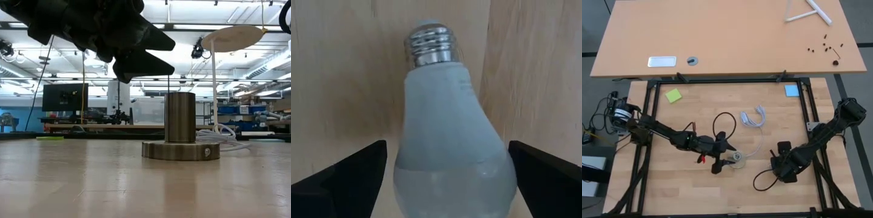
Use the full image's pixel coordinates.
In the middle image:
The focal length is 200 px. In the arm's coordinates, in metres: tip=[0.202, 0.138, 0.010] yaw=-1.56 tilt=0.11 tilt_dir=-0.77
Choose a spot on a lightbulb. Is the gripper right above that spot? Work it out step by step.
Lightbulb: pixel (449, 141)
Spot straight below the gripper: (448, 146)
Offset right in the picture ~ -0.005 m
Offset up in the picture ~ 0.015 m
Picture right, in the arm's axes = (cos(yaw), sin(yaw)) = (cos(-1.56), sin(-1.56)) = (0.011, -1.000)
Picture up, in the arm's axes = (-sin(yaw), cos(yaw)) = (1.000, 0.011)
Move = offset right * picture right + offset up * picture up = -0.005 * (0.011, -1.000) + 0.015 * (1.000, 0.011) = (0.015, 0.005) m
New position = tip + move = (0.202, 0.138) + (0.015, 0.005) = (0.217, 0.143) m
Distance to move = sqrt(0.015**2 + 0.005**2) = 0.016 m
Lined up (within 0.02 m)? 0.016 < 0.02, so yes
